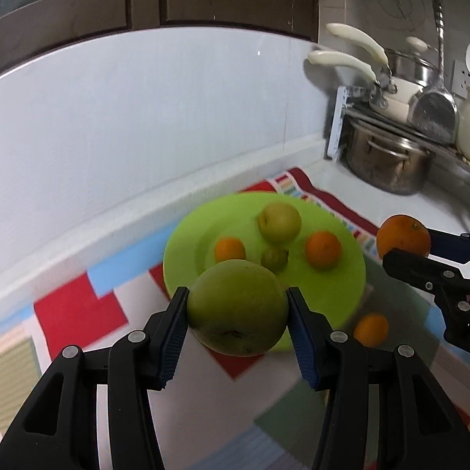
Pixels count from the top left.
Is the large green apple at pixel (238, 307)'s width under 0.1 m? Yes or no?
Yes

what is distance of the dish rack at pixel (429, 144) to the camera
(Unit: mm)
275 mm

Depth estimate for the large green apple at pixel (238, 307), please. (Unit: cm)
9.2 cm

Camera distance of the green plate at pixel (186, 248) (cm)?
25.7 cm

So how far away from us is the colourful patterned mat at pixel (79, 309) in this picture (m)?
0.203 m

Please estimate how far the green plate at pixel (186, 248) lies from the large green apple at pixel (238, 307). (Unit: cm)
17.5 cm

